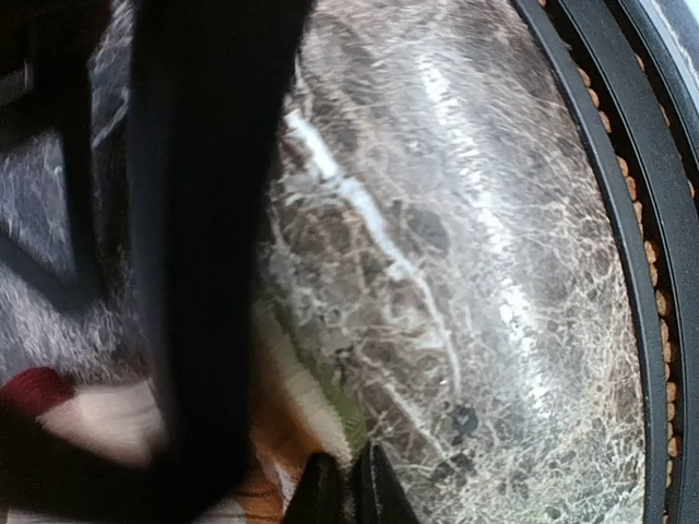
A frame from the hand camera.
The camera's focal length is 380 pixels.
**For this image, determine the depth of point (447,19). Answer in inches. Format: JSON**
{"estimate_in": 3.9}

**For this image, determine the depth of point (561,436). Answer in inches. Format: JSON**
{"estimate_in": 3.7}

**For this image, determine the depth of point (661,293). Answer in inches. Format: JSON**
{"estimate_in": 3.7}

